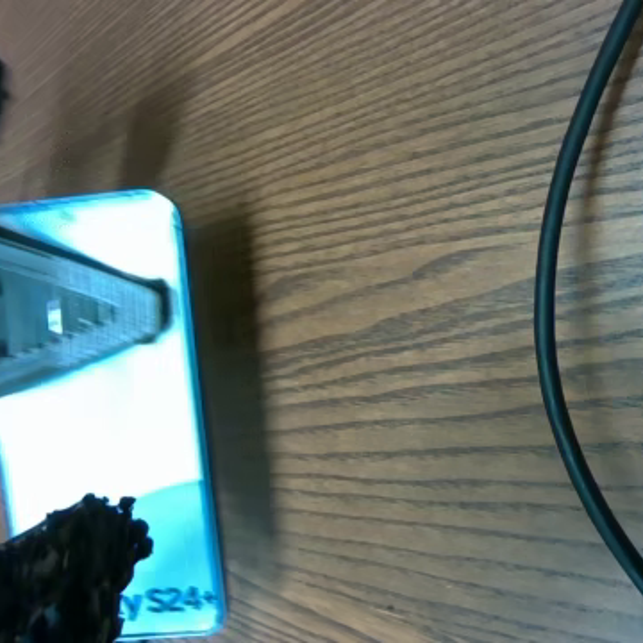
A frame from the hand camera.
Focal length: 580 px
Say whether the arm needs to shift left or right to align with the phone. left
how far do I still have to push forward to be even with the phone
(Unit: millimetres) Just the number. 94
